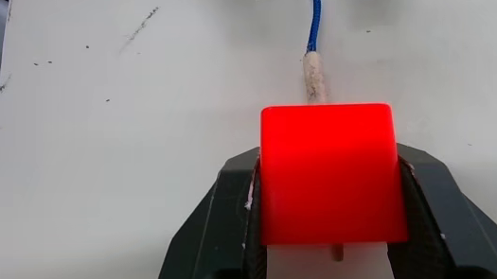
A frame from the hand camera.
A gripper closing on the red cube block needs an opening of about 29 mm.
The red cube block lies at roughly 77 mm from the camera.
